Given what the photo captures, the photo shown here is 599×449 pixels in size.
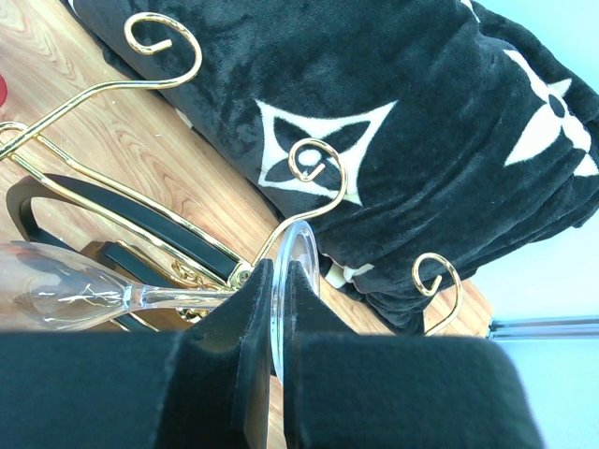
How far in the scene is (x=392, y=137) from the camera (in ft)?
1.121

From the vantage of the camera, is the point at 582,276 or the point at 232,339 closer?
the point at 232,339

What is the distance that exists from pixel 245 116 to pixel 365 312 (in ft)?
1.193

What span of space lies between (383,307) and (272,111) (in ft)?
1.075

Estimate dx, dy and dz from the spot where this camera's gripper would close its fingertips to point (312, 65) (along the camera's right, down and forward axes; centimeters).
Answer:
(2.0, -16.1, 17.9)

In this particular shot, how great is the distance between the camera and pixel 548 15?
425mm

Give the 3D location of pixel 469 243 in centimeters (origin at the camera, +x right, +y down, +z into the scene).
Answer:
(18.4, 2.3, 38.5)

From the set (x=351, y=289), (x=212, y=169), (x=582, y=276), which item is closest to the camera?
(x=212, y=169)

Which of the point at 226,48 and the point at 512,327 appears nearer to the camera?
the point at 226,48

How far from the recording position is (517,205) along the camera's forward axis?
0.369 m

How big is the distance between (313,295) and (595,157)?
456 mm

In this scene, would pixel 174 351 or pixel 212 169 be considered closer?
pixel 174 351

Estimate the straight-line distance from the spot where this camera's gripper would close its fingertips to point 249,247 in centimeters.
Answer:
35.6

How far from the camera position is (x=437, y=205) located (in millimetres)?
363

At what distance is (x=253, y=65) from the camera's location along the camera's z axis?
342mm

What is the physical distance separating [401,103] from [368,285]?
0.246m

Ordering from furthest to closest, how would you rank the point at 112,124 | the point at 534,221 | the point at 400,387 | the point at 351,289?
1. the point at 351,289
2. the point at 112,124
3. the point at 534,221
4. the point at 400,387

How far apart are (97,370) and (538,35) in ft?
1.864

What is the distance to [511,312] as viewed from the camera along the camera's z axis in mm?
760

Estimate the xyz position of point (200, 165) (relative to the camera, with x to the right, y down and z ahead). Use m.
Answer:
(-0.130, -0.078, 0.495)

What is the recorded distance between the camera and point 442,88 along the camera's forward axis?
0.333m

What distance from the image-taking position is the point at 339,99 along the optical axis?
335 mm

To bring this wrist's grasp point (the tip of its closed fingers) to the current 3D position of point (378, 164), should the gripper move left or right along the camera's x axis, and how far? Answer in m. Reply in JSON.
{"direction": "right", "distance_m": 0.086}

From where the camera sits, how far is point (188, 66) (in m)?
0.373

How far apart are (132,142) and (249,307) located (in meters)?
0.425

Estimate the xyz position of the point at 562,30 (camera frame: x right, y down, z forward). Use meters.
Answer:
(0.315, -0.228, 0.428)

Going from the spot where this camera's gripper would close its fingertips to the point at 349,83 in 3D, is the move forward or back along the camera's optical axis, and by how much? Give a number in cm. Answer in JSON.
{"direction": "forward", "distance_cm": 17.9}
